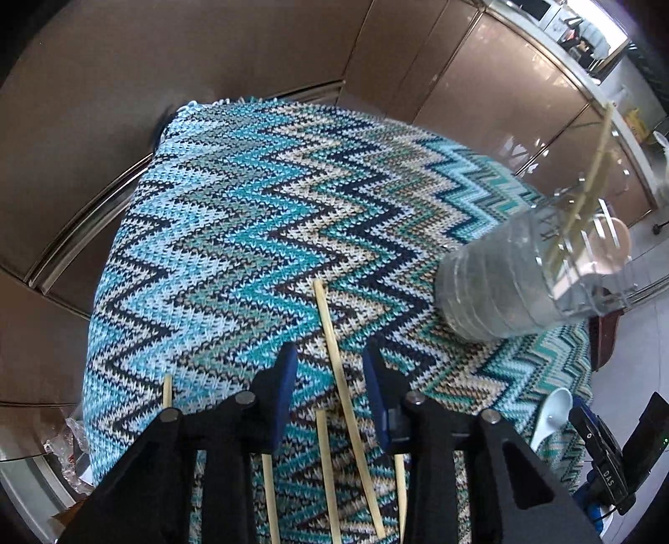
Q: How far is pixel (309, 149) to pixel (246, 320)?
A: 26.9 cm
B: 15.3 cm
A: B
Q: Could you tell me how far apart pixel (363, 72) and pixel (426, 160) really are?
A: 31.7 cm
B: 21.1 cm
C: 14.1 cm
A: A
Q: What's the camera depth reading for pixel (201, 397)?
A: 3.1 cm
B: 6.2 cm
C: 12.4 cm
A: C
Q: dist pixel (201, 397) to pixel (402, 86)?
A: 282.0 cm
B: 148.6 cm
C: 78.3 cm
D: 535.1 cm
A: C
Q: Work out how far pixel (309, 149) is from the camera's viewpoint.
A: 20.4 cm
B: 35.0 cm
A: A
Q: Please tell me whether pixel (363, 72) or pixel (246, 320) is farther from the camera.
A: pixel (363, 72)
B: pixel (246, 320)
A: A
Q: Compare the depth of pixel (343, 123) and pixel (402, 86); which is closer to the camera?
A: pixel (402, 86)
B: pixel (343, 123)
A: B
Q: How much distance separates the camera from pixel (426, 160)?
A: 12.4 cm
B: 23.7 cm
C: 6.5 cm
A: B
